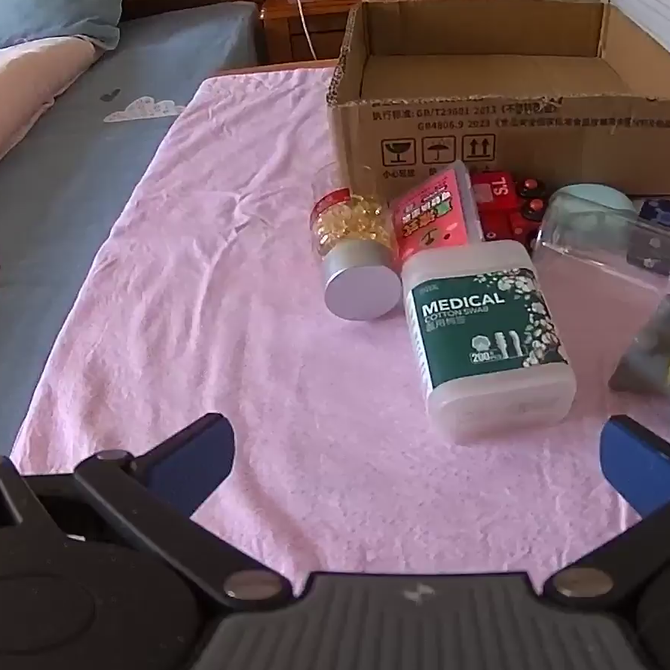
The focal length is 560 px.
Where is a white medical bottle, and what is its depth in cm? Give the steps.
Position in the image: (489, 350)
Edge pixels: (416, 352), (553, 323)
Size in pixels = √((553 - 416)² + (352 - 323)²) = 140 px
Actual size ≈ 6.0 cm
Depth = focal length · actual size / size in pixels = 560 · 6.0 / 140 = 24.0 cm
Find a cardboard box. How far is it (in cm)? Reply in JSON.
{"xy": [509, 114], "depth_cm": 32.0}
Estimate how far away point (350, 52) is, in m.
0.400
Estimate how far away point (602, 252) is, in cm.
27.2
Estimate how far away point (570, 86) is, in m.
0.472
